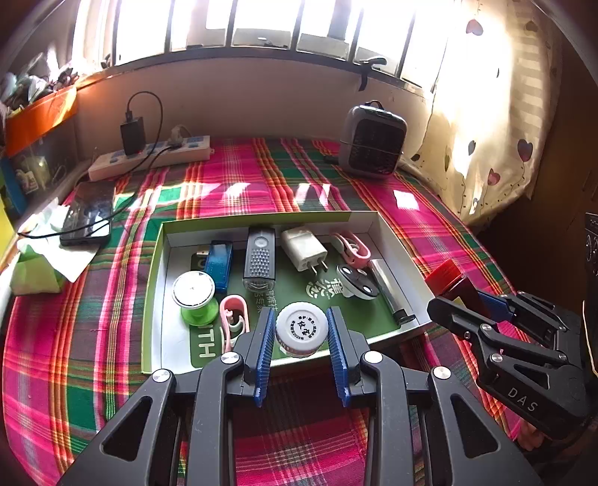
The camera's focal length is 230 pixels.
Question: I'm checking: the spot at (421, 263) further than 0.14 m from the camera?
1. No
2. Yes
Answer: 2

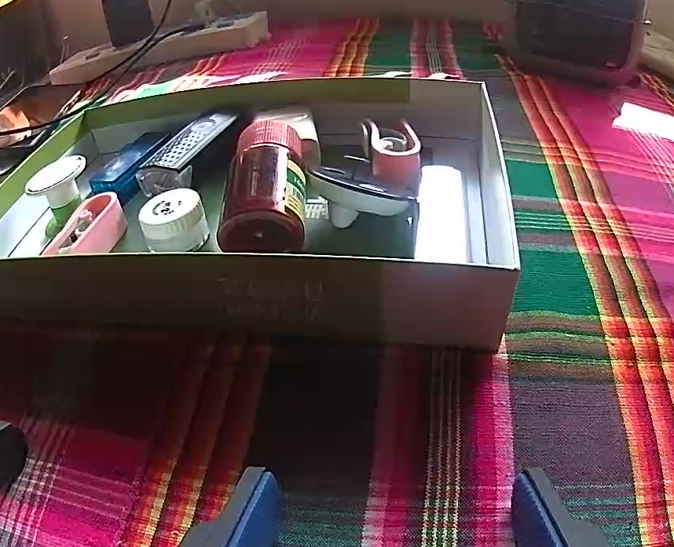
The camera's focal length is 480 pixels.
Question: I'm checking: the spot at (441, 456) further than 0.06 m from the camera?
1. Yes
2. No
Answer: 1

